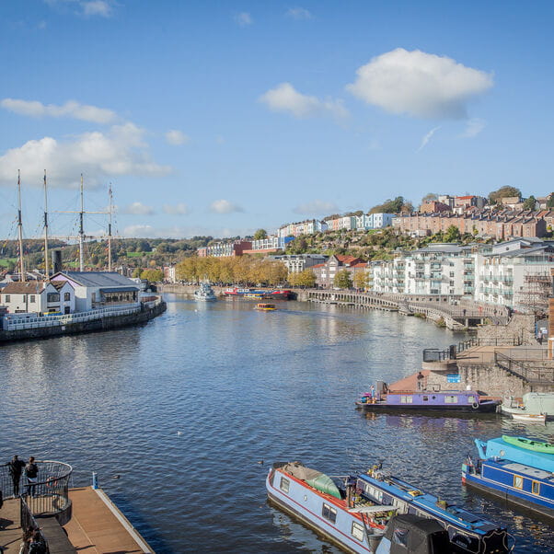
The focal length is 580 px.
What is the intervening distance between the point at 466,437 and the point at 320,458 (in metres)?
8.56

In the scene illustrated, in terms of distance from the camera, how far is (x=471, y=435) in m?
31.2

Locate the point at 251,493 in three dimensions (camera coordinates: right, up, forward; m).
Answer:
(-1.06, -9.10, 24.47)

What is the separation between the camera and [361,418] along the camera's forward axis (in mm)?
34812

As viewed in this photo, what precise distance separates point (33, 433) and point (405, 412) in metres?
21.4

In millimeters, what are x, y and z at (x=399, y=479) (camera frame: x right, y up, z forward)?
(4704, -7769, 22312)

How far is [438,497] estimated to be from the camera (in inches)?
901

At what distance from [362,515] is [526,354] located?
978 inches

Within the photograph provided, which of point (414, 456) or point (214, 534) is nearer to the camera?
point (214, 534)

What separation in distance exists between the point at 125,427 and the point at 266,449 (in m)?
8.82

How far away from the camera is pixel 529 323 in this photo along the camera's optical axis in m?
50.8

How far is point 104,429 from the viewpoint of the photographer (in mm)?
32531

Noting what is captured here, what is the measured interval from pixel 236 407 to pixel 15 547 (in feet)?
75.3

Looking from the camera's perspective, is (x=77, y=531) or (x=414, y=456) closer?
(x=77, y=531)

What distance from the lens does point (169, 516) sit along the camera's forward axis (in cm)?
2241

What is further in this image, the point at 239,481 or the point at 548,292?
the point at 548,292

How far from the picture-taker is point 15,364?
53.0 meters

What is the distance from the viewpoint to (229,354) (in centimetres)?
5962

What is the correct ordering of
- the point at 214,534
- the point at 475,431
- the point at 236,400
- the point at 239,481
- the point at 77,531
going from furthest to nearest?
the point at 236,400, the point at 475,431, the point at 239,481, the point at 214,534, the point at 77,531

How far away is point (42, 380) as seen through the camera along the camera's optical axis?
45969 millimetres

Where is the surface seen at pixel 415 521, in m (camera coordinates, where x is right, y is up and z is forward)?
(3.87, -6.83, 16.28)

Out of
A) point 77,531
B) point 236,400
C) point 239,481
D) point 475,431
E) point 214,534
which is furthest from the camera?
point 236,400

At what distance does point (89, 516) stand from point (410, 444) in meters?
17.0
